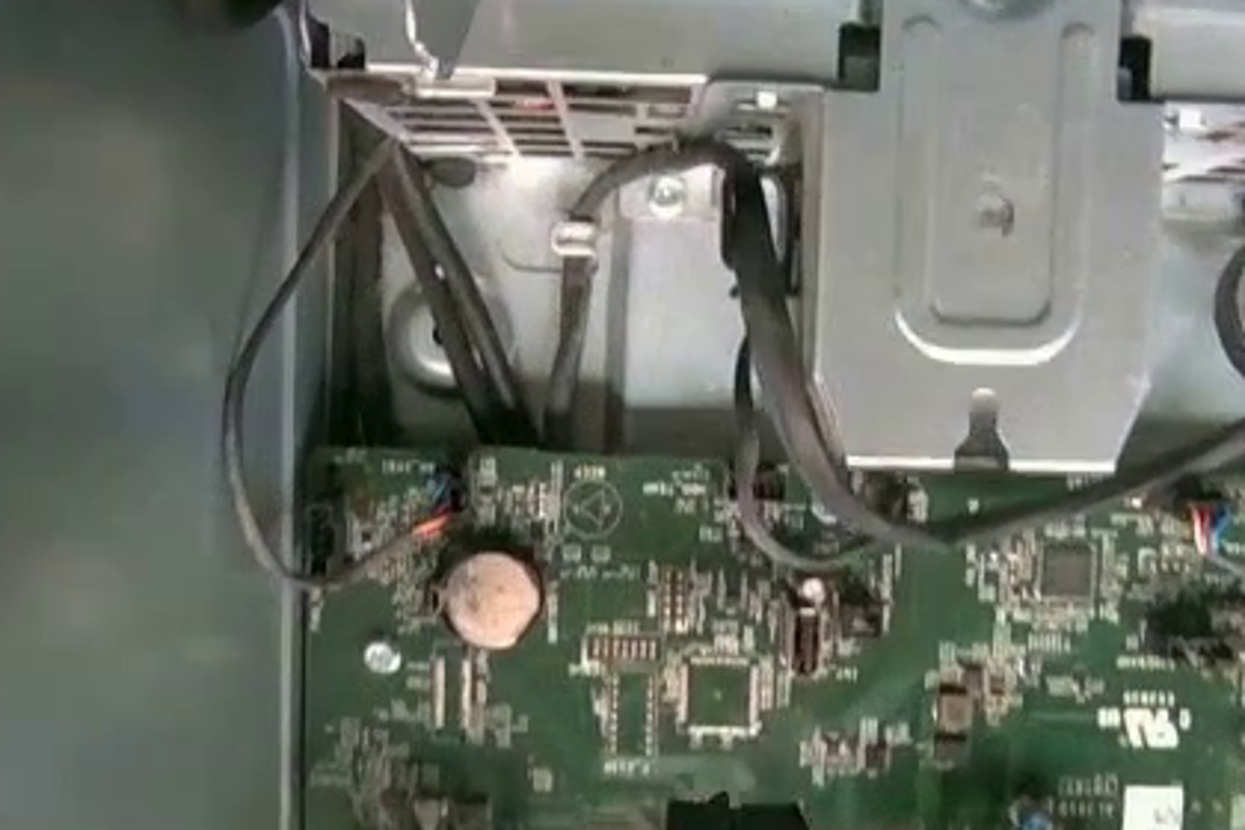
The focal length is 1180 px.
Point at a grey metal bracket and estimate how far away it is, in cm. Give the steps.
Location: (982, 188)
Endpoints: (811, 160), (1160, 173)
Size in pixels = sqrt((1160 - 811)^2 + (173 - 160)^2) = 349 px
Actual size ≈ 5.0 cm
Depth = focal length * actual size / size in pixels = 1180 * 5.0 / 349 = 16.9 cm
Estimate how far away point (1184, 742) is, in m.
0.257
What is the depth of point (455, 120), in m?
0.209
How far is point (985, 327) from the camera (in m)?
0.167
